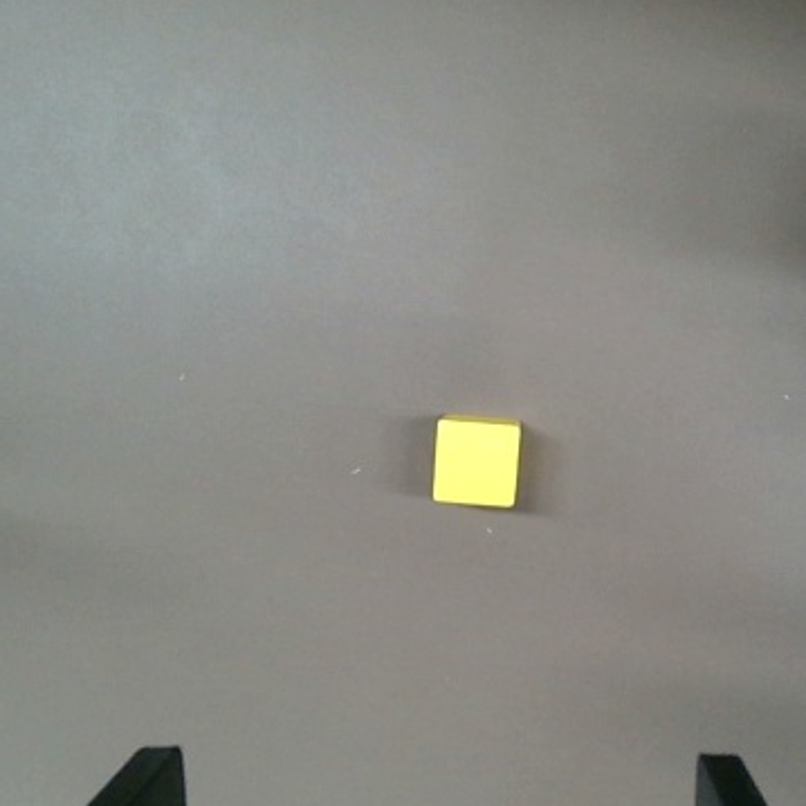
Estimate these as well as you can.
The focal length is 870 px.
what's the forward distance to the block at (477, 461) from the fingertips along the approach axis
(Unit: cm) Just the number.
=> 36.5
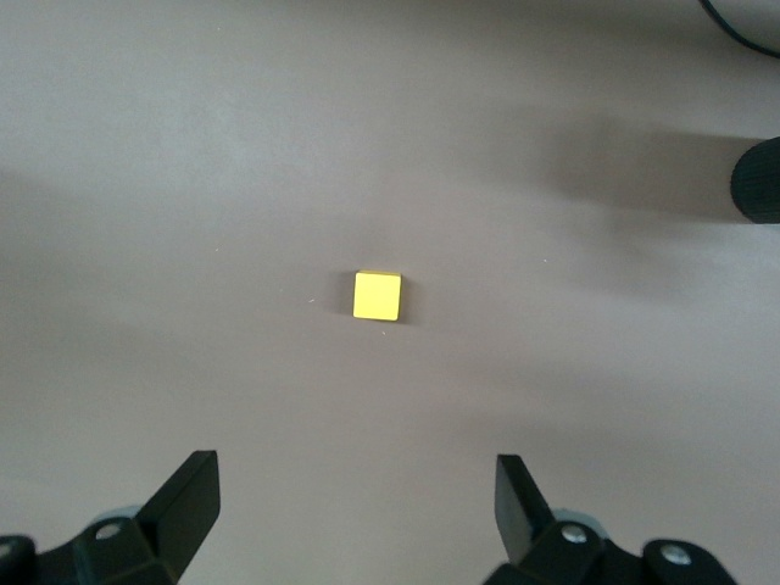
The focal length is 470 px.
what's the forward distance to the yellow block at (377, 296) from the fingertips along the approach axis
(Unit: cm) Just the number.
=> 36.5
